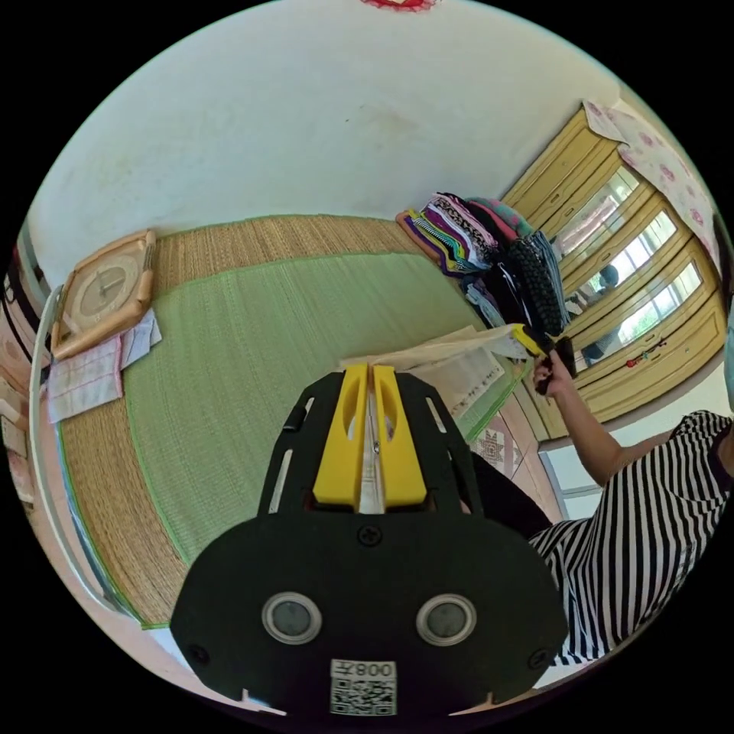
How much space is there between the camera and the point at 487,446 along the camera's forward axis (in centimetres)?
143.5

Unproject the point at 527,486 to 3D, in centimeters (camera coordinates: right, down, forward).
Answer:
(145.0, 104.3, 150.9)

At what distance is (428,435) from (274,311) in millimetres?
546

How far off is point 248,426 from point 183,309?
352 mm

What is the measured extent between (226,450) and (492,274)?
1164 millimetres

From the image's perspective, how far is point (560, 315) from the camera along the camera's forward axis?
0.693 metres

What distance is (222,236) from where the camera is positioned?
0.528 meters

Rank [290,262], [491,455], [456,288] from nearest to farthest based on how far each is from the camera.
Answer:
[290,262], [456,288], [491,455]

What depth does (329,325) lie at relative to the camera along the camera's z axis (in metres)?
0.567

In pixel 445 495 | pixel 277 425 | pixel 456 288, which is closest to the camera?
pixel 445 495

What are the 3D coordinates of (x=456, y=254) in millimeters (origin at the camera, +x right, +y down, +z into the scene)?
(407, -569, 888)

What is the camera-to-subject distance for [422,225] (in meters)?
0.932

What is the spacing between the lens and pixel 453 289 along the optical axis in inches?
37.38

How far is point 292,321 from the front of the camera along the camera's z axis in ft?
1.722

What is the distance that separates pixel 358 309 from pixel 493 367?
0.590m

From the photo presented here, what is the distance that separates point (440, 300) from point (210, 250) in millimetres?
878

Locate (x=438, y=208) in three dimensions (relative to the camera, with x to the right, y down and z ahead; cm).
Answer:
(33.2, -82.3, 85.0)

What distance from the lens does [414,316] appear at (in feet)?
2.390

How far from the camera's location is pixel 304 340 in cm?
51.8

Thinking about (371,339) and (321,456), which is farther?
(371,339)

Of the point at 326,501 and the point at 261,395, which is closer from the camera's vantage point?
the point at 326,501

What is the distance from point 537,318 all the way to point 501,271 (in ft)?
0.876
